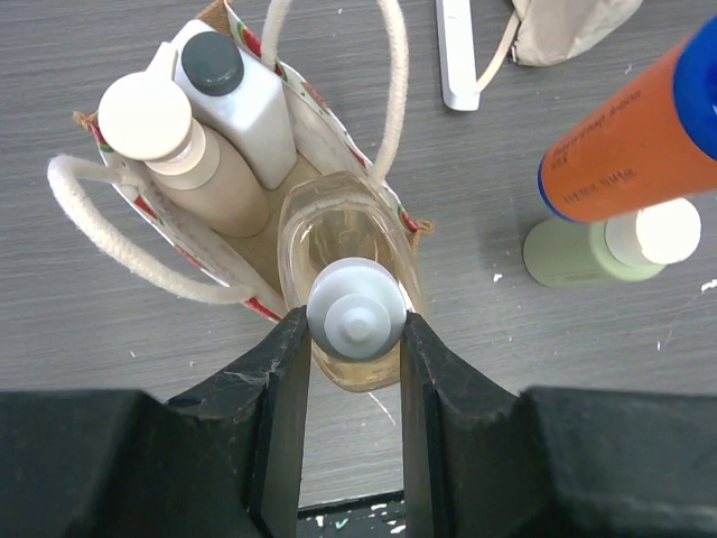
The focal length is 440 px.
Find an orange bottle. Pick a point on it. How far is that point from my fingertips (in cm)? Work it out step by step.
Where the fingertips would meet: pixel (351, 321), depth ≈ 14.9 cm
Orange bottle: pixel (643, 151), depth ≈ 16.2 cm
Ahead = object depth − fingertip depth = 16.2 − 14.9 = 1.3 cm
Right of the fingertips ≈ 10.8 cm
Down from the fingertips ≈ -6.1 cm
Total distance = √(ahead² + right² + down²) = √(1.3² + 10.8² + (-6.1)²) = 12.5 cm
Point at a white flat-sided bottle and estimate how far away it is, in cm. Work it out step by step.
Position in the image: (235, 94)
Opposite edges: (210, 126), (268, 69)
Apparent size = √((268 − 210)² + (126 − 69)²) = 81 px
Real size ≈ 5.3 cm
Depth = focal length × real size ÷ apparent size = 440 × 5.3 ÷ 81 = 28.8 cm
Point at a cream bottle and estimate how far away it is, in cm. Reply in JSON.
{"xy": [148, 123], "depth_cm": 23.0}
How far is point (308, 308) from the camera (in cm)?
13.1
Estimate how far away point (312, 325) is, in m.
0.13
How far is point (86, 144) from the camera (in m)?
0.43
